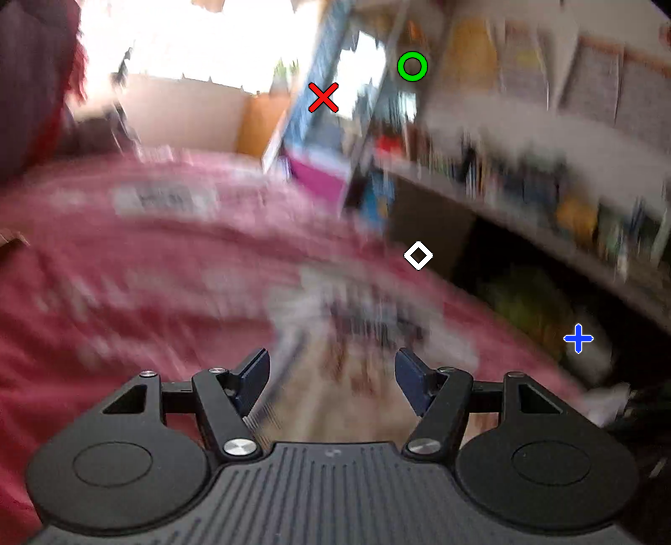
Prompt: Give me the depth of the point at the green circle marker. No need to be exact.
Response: approx. 150 cm

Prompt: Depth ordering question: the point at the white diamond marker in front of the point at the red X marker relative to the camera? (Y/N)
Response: Y

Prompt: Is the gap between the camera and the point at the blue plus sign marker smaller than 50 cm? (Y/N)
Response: N

